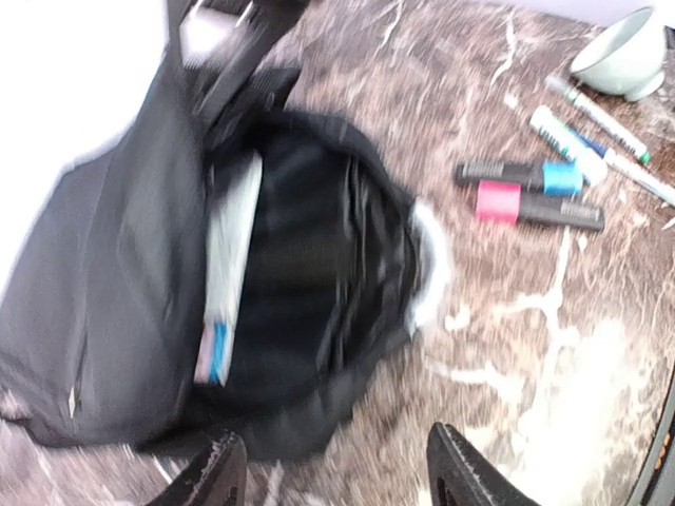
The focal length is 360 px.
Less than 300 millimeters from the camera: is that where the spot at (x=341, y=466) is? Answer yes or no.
Yes.
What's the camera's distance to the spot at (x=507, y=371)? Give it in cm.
21.0 centimeters.
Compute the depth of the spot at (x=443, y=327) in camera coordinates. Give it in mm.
238 millimeters.
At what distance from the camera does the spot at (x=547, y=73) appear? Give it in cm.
30.9 centimeters.
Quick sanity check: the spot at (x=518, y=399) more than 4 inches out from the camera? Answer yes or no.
Yes.
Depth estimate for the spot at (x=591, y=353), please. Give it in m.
0.194 meters.
